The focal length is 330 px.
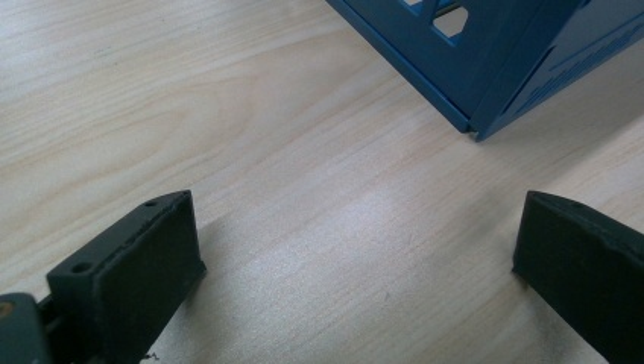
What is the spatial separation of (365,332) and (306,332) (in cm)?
1.6

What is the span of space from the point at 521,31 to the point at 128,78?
13.6cm

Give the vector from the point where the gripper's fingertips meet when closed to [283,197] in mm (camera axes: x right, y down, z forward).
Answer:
(-23, -1, -7)

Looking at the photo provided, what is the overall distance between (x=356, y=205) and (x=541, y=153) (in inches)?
2.65

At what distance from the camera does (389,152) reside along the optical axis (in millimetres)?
113

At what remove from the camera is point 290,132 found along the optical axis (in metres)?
0.117

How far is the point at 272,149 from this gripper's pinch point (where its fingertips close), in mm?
33

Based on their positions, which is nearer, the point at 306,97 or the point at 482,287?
the point at 482,287

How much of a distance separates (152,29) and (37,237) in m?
0.095

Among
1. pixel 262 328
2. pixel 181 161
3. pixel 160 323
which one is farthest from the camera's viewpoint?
pixel 181 161

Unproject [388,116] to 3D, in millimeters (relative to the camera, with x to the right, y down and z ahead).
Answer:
(25, -24, 120)

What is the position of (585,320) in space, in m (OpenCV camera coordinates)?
(0.053, 0.028, 0.065)

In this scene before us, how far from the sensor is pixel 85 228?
0.101 metres

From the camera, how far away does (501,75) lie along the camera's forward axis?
0.306ft

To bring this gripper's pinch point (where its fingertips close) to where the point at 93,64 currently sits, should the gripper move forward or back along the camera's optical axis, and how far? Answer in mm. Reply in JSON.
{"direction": "forward", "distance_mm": 21}

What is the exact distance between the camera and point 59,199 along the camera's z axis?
0.106 meters

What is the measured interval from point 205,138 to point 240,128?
0.013m

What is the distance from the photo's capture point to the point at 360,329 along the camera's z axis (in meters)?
0.088

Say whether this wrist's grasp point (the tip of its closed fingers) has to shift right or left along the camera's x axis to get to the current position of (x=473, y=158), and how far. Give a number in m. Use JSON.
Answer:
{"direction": "right", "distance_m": 0.041}

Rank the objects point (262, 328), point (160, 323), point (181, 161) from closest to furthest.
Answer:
point (160, 323)
point (262, 328)
point (181, 161)

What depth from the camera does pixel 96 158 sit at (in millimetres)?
113

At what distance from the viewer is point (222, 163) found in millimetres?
112

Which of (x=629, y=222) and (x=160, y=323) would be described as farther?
(x=629, y=222)

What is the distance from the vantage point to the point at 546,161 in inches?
4.37

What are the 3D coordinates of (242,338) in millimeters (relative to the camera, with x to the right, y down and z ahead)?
(-21, 42, 87)

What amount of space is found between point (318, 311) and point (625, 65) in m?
0.152

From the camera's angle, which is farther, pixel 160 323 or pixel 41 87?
pixel 41 87
